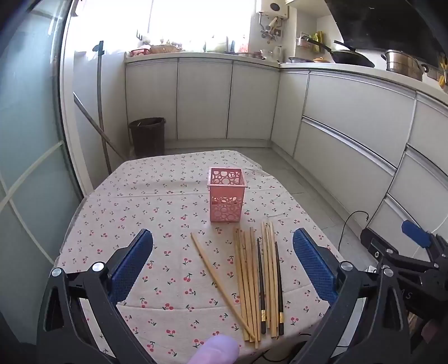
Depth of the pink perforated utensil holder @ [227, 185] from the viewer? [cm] 33.0 centimeters
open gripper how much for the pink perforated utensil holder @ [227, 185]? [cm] 6.7 centimeters
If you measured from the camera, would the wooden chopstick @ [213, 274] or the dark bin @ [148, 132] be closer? The wooden chopstick
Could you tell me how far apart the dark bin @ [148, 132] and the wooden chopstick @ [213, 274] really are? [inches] 37.3 inches
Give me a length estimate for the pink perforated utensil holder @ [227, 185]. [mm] 120 millimeters
